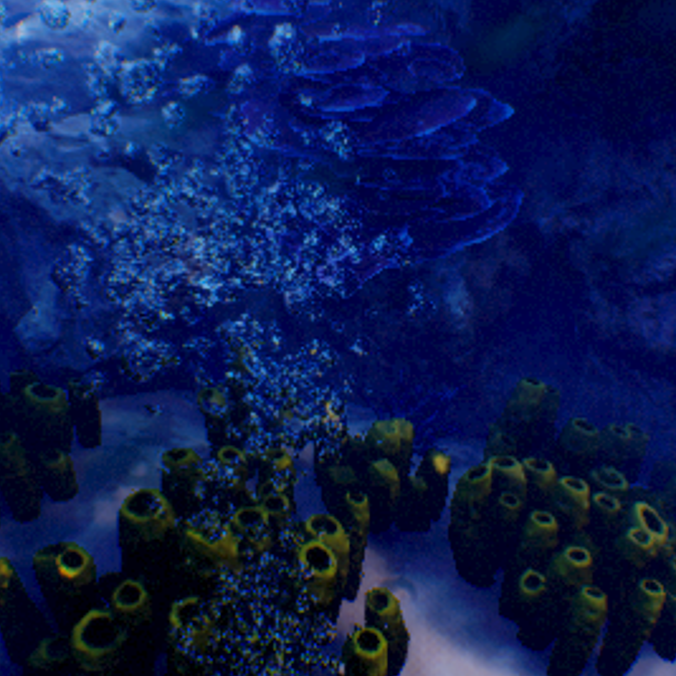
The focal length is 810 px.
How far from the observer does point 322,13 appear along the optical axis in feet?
22.1

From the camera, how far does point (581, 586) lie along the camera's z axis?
3234 mm

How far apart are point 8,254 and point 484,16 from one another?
3629 mm

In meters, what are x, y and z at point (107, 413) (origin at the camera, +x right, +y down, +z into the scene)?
(-1.38, 0.43, 4.97)

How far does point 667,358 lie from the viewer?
4.77 meters

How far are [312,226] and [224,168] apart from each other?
1313 millimetres

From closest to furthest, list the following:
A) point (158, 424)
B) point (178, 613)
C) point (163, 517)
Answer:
point (178, 613), point (163, 517), point (158, 424)

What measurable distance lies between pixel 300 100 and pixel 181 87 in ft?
6.19

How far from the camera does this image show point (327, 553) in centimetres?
281

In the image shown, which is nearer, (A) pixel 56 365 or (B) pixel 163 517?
(B) pixel 163 517

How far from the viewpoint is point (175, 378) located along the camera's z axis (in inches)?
215

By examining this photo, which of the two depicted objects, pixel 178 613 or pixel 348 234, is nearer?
pixel 178 613

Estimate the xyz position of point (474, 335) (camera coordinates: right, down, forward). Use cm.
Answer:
(89, -4, 522)

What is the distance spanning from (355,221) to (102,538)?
2325mm

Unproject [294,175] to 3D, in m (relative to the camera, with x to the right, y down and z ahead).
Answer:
(-0.31, -1.21, 5.89)

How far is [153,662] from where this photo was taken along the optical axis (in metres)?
2.92

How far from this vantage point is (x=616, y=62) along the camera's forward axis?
15.0ft

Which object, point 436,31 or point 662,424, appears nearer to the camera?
point 662,424

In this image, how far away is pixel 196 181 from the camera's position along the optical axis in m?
5.85

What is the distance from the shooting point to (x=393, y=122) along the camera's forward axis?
4.77 meters

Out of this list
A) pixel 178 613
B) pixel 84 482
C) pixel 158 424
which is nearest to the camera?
pixel 178 613

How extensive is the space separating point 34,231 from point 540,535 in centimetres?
359

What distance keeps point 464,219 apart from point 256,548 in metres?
2.73
